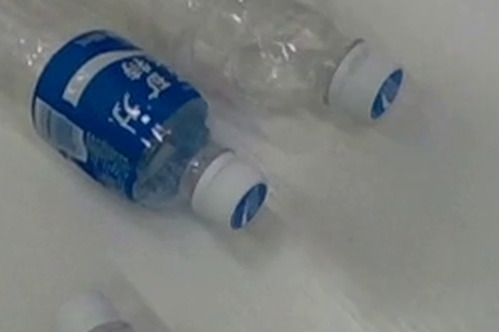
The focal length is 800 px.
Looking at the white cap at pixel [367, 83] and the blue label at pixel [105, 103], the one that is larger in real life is the blue label.
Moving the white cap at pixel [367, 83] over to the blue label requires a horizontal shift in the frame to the left.
